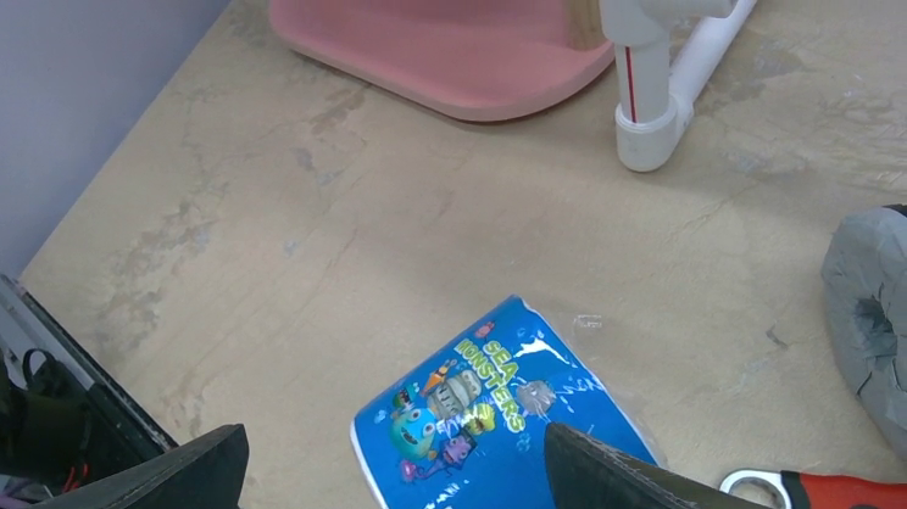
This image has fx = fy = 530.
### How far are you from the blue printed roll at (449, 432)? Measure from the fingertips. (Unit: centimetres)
7.6 centimetres.

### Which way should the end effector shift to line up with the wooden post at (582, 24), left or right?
Right.

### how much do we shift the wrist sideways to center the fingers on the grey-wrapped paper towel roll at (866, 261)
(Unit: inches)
Right 7.6 inches.

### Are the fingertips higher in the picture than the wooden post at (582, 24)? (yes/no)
No.

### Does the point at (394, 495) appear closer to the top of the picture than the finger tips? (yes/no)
No.

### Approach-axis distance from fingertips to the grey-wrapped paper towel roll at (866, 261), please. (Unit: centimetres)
8.1 centimetres.

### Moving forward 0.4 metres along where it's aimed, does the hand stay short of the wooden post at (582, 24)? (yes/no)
No.

